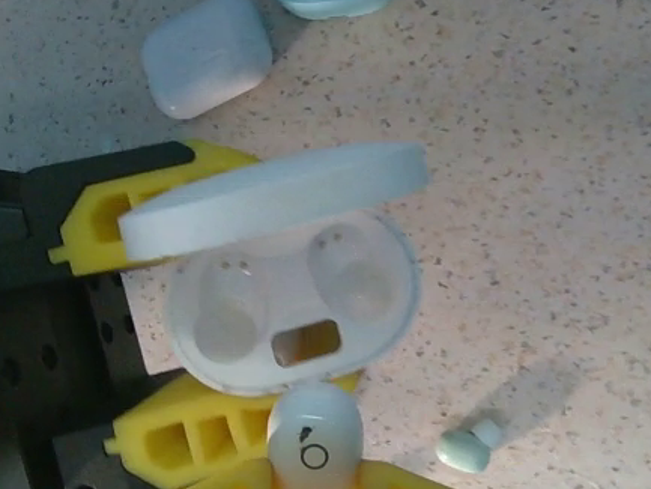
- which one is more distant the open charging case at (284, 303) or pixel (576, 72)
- Pixel (576, 72) is further.
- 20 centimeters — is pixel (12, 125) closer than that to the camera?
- No
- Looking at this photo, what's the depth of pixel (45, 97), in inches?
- Roughly 12.2 inches.
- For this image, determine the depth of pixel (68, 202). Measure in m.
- Pixel (68, 202) sits about 0.130 meters away.
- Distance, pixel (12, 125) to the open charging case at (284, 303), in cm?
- My estimate is 25.9 centimeters.
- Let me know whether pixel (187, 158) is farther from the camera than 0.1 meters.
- Yes
